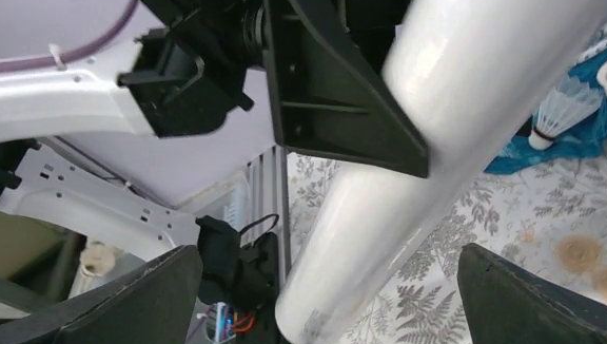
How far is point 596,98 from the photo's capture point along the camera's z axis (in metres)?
0.441

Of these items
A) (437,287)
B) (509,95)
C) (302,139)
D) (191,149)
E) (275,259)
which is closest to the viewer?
(509,95)

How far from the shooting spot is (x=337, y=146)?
214 millimetres

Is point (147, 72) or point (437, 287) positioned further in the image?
point (437, 287)

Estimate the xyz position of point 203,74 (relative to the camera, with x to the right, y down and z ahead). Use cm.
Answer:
(-6.5, -6.4, 30.6)

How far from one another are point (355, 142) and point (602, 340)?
0.473 feet

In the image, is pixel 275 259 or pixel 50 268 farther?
pixel 50 268

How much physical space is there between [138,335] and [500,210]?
0.465 m

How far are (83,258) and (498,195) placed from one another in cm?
85.1

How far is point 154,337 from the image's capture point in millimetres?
111

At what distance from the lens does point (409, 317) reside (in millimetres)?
484

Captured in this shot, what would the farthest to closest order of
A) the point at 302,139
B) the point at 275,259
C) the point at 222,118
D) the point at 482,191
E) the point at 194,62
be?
the point at 275,259 > the point at 482,191 > the point at 222,118 > the point at 194,62 > the point at 302,139

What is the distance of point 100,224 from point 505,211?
437 mm

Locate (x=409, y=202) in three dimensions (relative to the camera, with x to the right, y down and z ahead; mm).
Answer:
(49, 14, 210)

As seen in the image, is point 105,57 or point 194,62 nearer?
point 194,62

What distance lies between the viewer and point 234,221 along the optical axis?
78.9 cm

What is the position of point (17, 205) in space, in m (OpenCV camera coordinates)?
(-0.273, 0.032, 0.448)

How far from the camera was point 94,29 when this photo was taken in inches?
26.66

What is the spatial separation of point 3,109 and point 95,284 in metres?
0.703

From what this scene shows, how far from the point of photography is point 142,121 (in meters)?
0.346

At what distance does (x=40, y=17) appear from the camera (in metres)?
0.663

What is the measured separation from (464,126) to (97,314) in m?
0.141

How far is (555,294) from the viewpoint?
9.2cm
